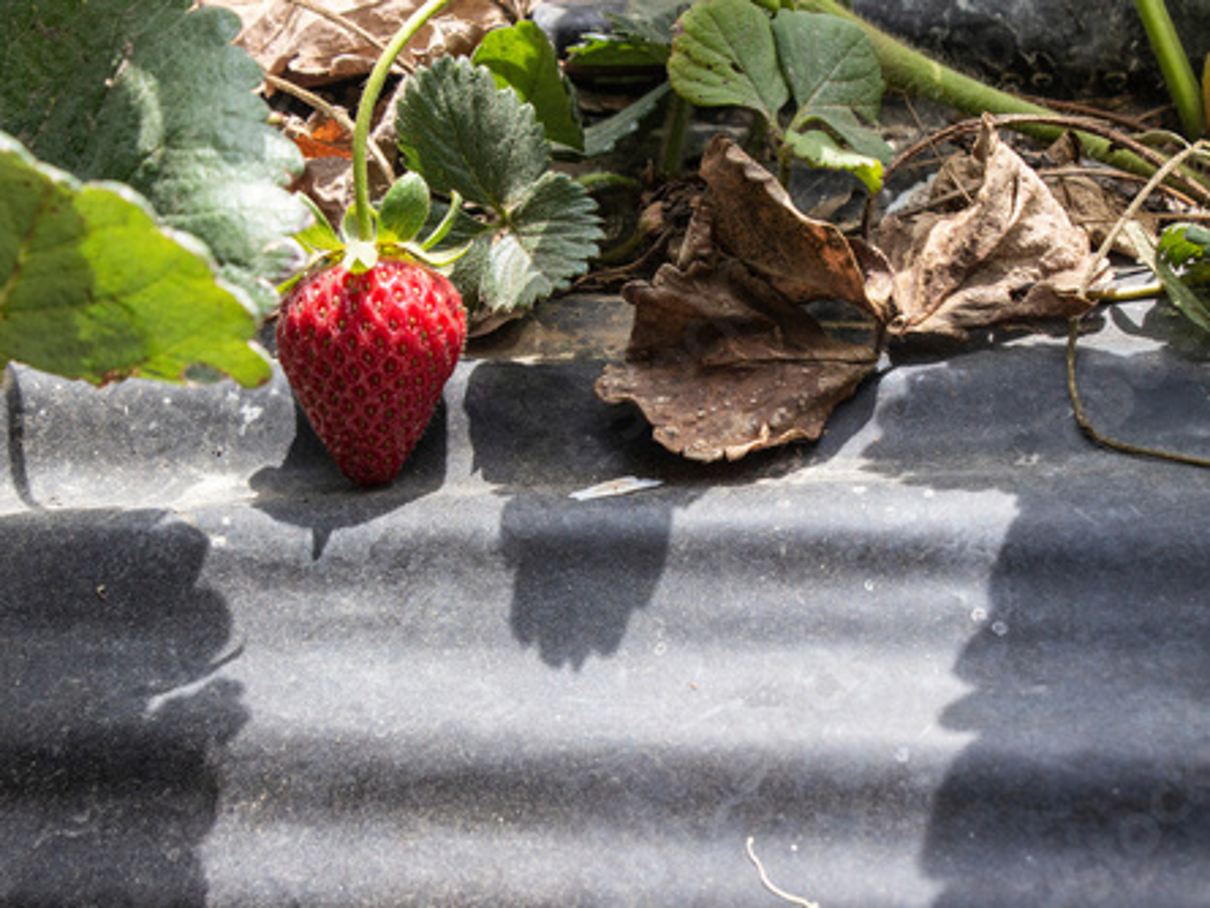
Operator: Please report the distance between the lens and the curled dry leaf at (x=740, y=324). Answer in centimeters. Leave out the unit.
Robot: 28.9
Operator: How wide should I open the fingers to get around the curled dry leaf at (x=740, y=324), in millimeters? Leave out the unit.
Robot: 51
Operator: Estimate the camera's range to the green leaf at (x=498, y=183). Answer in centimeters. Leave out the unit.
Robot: 30.2
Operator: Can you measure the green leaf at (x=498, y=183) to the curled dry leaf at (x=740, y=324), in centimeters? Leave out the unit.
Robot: 5.4
